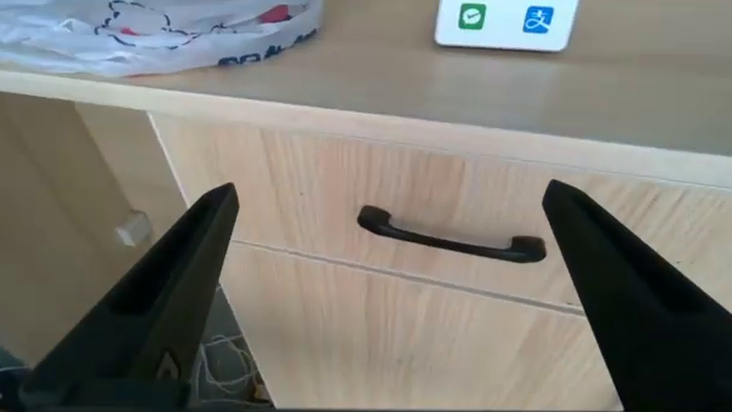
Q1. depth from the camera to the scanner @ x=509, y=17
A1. 11.3 inches.

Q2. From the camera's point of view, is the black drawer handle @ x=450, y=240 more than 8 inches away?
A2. Yes.

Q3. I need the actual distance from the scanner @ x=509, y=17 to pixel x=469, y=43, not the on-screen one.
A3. 1.2 inches.

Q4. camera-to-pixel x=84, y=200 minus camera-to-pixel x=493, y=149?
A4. 33.8 inches.

